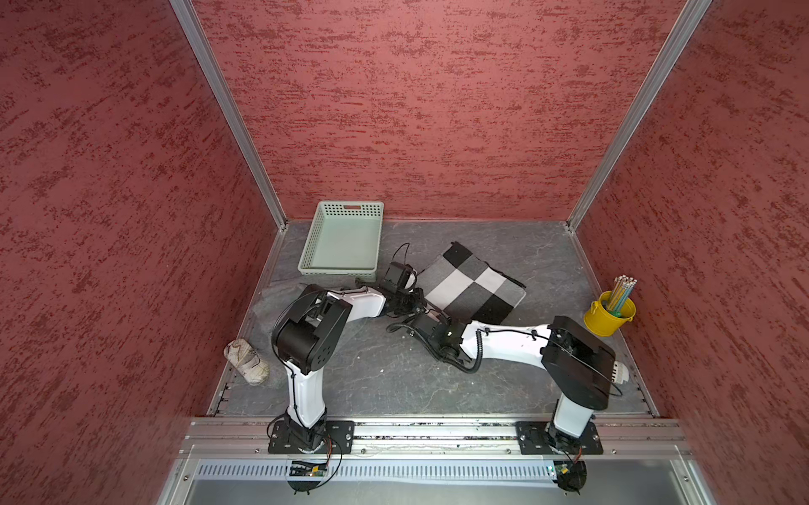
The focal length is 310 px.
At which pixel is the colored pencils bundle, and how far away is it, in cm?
(622, 286), 84.8 cm
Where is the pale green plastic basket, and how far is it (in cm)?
(343, 238), 119.6 cm
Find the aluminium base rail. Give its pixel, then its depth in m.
(201, 438), 0.768 m
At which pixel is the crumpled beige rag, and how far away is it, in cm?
(249, 363), 83.8 cm
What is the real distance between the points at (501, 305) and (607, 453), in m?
0.449
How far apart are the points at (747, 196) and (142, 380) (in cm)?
129.5
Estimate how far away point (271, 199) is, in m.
1.162
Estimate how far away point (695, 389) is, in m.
0.731
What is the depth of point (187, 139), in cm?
75.2
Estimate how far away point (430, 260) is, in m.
1.113
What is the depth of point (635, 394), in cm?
82.9
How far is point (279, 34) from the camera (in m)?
0.766
